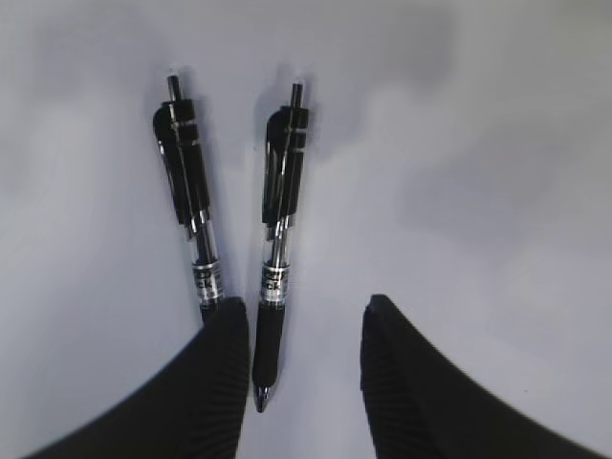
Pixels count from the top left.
Operator: Distance from camera to pixel <562, 201> minus distance to pixel <186, 405>: what is it?
Robot: Approx. 0.138 m.
Operator: Is it the case that pixel <349, 125> is closer to the camera than pixel <374, 362>? Write 1 for yes and 0 for no.
Robot: 0
Operator: which of pixel <522, 139> and pixel <239, 429> does the camera see from farther away
Robot: Pixel <522, 139>.
Operator: How far from pixel <430, 114> is pixel <239, 429>?
Robot: Approx. 0.144 m.
